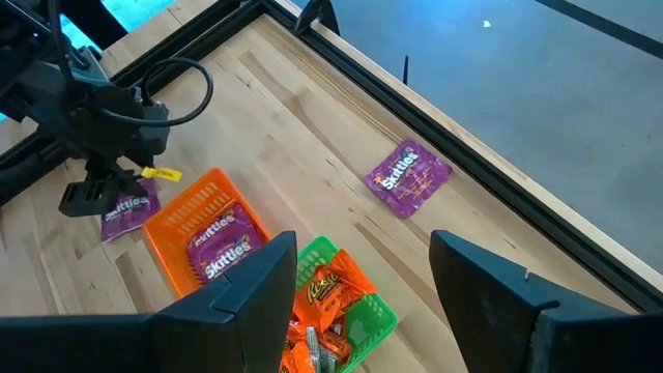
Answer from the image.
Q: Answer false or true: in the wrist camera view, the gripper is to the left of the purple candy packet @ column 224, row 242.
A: false
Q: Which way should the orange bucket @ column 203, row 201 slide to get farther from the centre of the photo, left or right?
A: left
